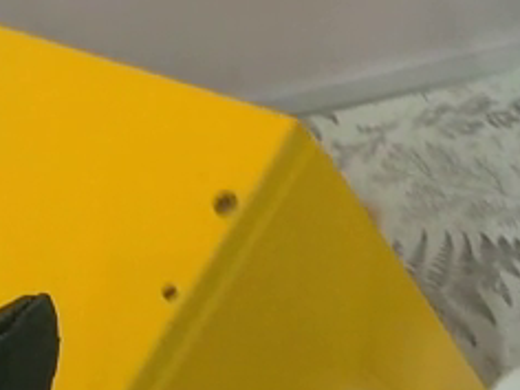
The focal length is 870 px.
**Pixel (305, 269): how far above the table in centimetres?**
30.2

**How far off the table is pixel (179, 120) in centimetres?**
34.8

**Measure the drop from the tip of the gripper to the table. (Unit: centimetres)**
42.4

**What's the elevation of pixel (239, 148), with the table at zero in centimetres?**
34.8

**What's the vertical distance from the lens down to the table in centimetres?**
55.0

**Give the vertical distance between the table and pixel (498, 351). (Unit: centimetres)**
0.0

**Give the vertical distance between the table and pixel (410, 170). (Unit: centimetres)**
0.0

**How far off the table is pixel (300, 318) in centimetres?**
28.9

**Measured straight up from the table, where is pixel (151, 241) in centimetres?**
34.8

